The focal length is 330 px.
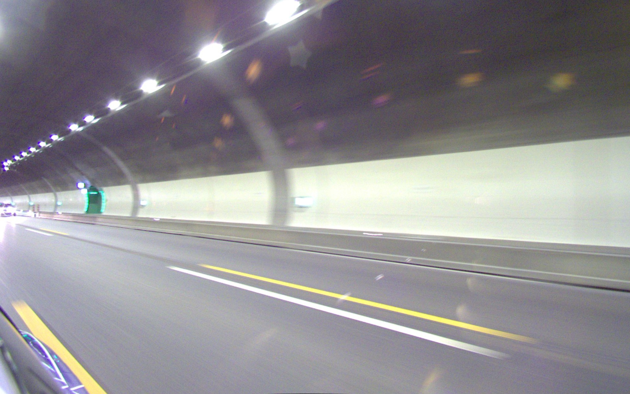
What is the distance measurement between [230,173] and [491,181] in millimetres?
14756

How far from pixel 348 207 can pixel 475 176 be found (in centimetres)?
550

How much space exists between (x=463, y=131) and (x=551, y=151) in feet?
8.48

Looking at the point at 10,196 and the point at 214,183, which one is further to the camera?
the point at 10,196

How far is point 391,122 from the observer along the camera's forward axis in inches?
502

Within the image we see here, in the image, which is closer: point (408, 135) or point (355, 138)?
point (408, 135)

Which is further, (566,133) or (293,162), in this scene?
(293,162)

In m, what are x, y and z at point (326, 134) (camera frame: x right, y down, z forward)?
(0.72, -2.71, 14.78)

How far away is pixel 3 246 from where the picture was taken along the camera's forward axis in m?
10.7

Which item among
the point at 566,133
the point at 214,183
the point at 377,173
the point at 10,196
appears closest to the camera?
the point at 566,133

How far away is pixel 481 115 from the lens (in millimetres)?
10709

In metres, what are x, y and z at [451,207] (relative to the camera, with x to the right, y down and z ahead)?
(5.18, 0.42, 11.97)

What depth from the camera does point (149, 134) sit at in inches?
914

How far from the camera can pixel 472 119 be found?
10956mm

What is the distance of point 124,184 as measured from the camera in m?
32.5

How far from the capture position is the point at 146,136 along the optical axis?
2383cm

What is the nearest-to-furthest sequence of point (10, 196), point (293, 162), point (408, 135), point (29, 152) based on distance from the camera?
point (408, 135), point (293, 162), point (29, 152), point (10, 196)

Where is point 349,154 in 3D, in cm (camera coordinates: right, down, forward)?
(175, -182, 1466)

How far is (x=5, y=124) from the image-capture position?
2875cm

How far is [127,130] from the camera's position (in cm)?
2441

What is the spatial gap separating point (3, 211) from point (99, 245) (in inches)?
1583

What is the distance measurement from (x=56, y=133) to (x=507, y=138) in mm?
35468

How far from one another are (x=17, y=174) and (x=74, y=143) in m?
37.8
